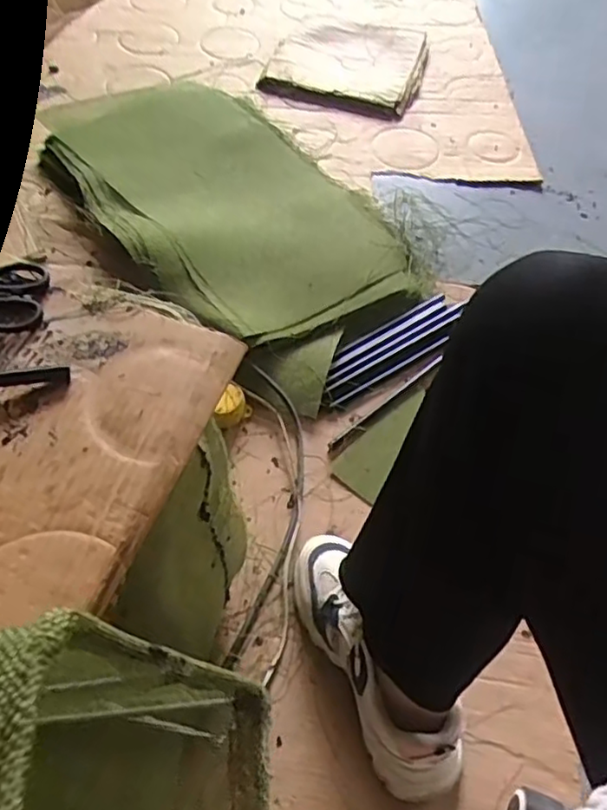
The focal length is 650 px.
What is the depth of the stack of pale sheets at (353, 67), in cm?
127.3
